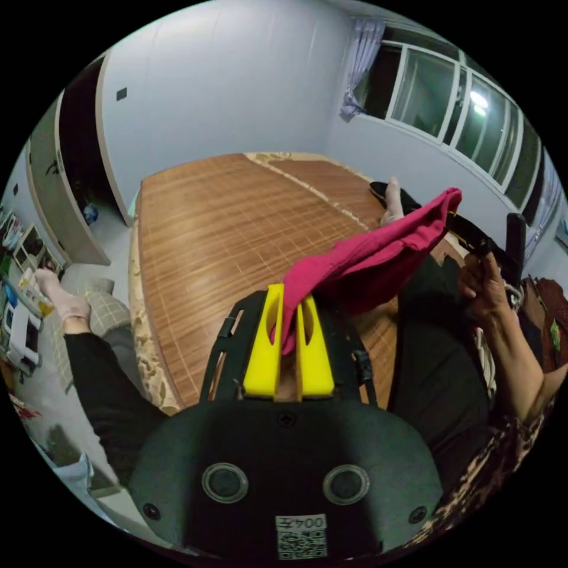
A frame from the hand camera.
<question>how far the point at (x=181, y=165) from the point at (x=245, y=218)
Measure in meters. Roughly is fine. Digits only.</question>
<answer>1.07</answer>
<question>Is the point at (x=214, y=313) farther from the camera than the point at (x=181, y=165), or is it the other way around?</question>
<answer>point at (x=181, y=165)</answer>
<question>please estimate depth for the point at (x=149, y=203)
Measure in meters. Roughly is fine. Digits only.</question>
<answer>0.68</answer>
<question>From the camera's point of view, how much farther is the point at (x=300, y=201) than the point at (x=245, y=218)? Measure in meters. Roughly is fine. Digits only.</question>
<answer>0.14</answer>
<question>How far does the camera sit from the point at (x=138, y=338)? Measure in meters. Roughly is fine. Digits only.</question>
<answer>0.35</answer>
